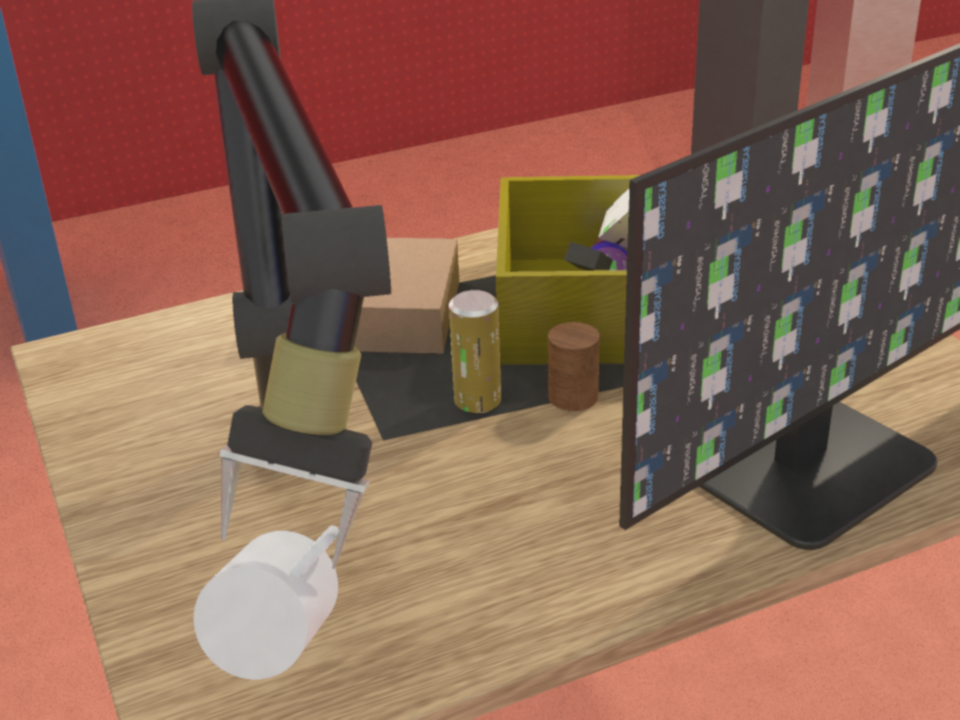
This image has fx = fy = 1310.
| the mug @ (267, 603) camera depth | 3.3 feet. |
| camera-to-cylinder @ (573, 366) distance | 4.7 feet. |
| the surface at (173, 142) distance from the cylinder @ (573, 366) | 8.9 feet. |
